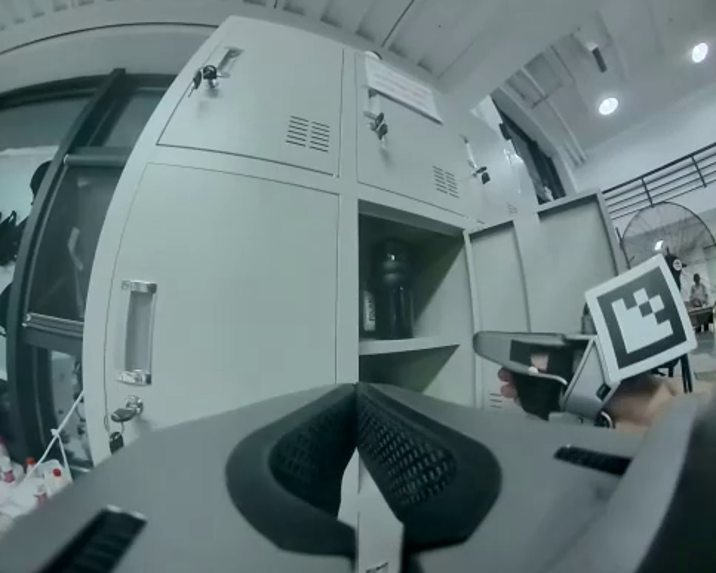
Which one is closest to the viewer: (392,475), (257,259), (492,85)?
(392,475)

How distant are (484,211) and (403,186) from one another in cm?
25.0

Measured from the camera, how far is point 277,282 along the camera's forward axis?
25.5cm

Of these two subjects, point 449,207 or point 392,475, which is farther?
point 449,207

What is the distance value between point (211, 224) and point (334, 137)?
0.241 meters

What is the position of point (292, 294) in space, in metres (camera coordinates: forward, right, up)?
(0.260, -0.078, -0.010)

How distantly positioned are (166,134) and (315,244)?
0.266 metres

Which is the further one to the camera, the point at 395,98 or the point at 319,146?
the point at 395,98

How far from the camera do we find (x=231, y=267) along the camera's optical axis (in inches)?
9.21

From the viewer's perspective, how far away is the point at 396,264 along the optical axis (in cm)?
43.3

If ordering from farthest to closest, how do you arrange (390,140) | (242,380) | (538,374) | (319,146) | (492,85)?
(492,85)
(390,140)
(319,146)
(242,380)
(538,374)

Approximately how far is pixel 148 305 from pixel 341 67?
574mm

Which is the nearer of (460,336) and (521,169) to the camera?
(460,336)

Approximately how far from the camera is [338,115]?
341mm

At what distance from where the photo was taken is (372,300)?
45.3cm

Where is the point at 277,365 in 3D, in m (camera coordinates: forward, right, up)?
(0.240, -0.090, -0.091)

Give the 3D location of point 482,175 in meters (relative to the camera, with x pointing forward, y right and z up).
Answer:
(0.476, 0.309, 0.271)

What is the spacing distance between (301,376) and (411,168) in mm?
400

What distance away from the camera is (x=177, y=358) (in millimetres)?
194

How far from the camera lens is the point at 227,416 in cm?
7.1

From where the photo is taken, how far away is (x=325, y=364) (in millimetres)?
264

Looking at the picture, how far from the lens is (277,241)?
26.2 centimetres

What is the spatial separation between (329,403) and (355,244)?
0.243 metres
